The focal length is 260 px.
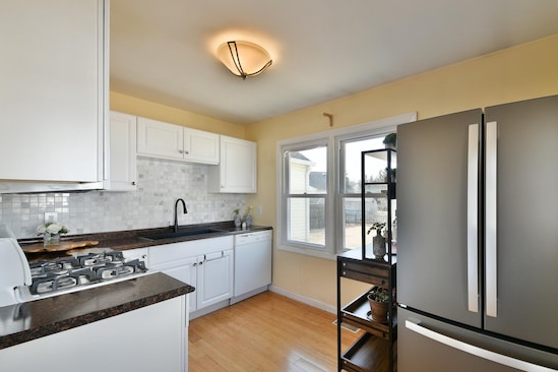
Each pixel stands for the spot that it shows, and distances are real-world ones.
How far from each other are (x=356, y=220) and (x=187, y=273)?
1.88 m

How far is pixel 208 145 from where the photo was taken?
129 inches

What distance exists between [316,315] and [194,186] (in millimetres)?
2197

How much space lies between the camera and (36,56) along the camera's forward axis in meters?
1.03

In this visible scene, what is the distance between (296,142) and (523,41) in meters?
2.20

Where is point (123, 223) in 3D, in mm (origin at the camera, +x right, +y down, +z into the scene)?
(-1659, 406, 2861)

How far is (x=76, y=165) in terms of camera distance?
1121mm

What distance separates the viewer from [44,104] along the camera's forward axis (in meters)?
1.04

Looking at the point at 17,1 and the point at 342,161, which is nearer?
the point at 17,1

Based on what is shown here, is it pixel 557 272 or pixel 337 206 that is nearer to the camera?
pixel 557 272

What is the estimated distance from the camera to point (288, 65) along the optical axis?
215cm

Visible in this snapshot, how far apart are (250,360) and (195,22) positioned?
2.48 metres

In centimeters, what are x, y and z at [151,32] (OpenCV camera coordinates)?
(-82, -100, 176)

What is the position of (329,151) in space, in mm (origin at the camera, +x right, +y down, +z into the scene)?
(602, -389, 2935)

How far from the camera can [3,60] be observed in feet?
3.17

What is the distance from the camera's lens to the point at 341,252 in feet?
9.32

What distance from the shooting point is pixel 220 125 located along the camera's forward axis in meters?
3.75

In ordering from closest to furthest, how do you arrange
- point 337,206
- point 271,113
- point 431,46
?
point 431,46, point 337,206, point 271,113

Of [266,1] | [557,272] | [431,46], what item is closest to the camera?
[557,272]

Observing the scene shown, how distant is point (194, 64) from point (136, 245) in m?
1.66

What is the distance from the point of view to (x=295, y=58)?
80.1 inches

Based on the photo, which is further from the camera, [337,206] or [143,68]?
[337,206]

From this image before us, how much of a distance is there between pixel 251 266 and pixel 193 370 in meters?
1.42
